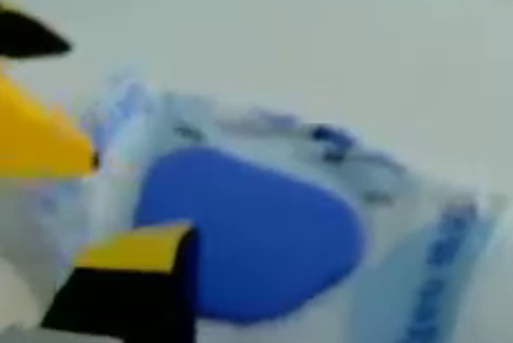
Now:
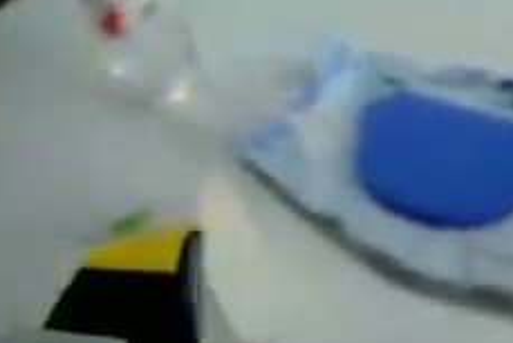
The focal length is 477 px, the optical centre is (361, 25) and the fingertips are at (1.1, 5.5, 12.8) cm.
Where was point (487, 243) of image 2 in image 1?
out of view
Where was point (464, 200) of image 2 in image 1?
[247, 289]
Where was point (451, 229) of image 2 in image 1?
[226, 327]
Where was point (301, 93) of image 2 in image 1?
[92, 147]
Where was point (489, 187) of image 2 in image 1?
[277, 271]
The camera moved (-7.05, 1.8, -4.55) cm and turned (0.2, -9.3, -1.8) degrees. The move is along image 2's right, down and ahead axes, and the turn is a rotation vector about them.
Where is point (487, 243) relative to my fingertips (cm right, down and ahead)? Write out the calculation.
Match in image 1: out of view, so can't triangulate
Depth ≈ 18.8 cm
Right of the camera ≈ 5.5 cm
Down from the camera ≈ 9.5 cm
Offset = (right, down, depth) - fingertips = (5.5, 9.5, 18.8) - (1.1, 5.5, 12.8) = (4.4, 4.0, 6.0) cm
Would the fingertips close on that exact spot? no
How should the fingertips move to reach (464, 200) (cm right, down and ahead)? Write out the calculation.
Match in image 1: (247, 289)
Lens distortion: too large to triangulate
Depth ≈ 20.5 cm
Right of the camera ≈ 4.7 cm
Down from the camera ≈ 8.0 cm
Offset = (right, down, depth) - fingertips = (4.7, 8.0, 20.5) - (1.1, 5.5, 12.8) = (3.6, 2.5, 7.7) cm
Would the fingertips close on that exact spot? no
